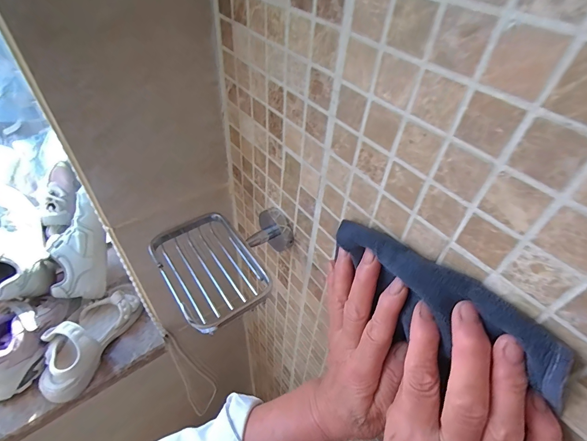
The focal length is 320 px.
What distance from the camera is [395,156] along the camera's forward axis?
0.201 metres

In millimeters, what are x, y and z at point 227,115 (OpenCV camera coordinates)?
(-80, -127, 384)

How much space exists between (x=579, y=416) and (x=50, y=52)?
0.425m

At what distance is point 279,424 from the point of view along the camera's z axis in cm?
31.1

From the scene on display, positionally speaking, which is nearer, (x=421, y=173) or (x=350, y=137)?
(x=421, y=173)

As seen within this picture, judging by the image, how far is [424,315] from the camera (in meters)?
0.209

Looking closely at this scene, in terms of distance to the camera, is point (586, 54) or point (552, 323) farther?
point (552, 323)

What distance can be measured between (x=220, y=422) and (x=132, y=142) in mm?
312

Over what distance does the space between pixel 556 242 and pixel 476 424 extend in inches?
4.28

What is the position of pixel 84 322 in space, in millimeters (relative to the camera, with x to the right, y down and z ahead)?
(-358, 174, 550)

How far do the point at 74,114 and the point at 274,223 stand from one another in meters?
0.224

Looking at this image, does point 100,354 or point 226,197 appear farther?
point 100,354

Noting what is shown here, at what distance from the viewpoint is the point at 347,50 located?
199mm

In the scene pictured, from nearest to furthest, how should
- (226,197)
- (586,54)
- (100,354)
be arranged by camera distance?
(586,54), (226,197), (100,354)

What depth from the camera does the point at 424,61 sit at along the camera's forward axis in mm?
162

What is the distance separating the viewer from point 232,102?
358mm

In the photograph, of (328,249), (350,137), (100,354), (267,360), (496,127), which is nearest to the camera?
(496,127)

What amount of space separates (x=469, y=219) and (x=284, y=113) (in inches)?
6.92

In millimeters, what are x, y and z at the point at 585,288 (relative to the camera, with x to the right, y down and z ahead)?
(131, 30, 145)

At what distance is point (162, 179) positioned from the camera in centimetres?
39.6

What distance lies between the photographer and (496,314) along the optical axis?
173 mm

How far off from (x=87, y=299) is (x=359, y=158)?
548 millimetres

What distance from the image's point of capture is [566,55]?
0.118 metres
